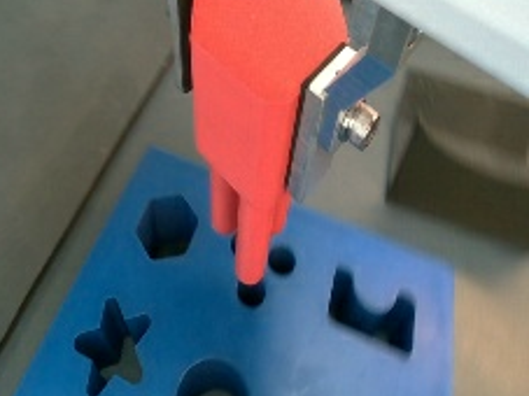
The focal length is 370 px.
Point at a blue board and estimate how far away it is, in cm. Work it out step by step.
Pixel: (341, 359)
Endpoints: (57, 320), (450, 320)
Apparent size = 450 − 57 = 393 px
Actual size ≈ 24.5 cm
Depth = focal length × actual size / apparent size = 370 × 24.5 / 393 = 23.1 cm
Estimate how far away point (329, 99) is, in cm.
10.9
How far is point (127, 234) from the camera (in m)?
0.256
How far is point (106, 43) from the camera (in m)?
0.343
